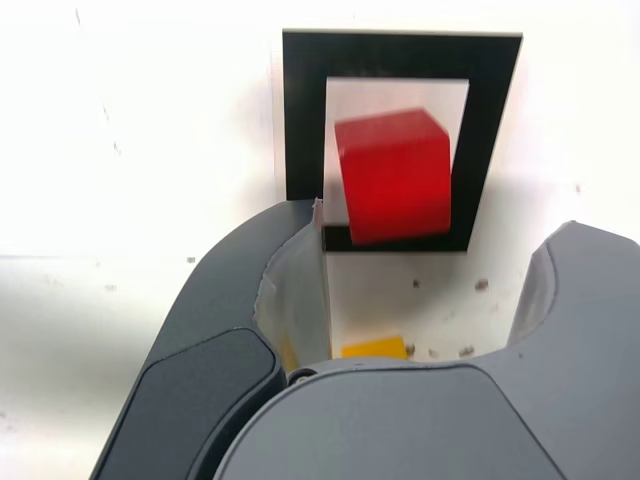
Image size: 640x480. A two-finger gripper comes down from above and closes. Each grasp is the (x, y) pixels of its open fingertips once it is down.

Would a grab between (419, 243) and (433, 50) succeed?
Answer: Yes

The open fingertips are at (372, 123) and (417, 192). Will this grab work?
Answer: No

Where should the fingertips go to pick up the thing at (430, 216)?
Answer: [[315, 178], [456, 152]]

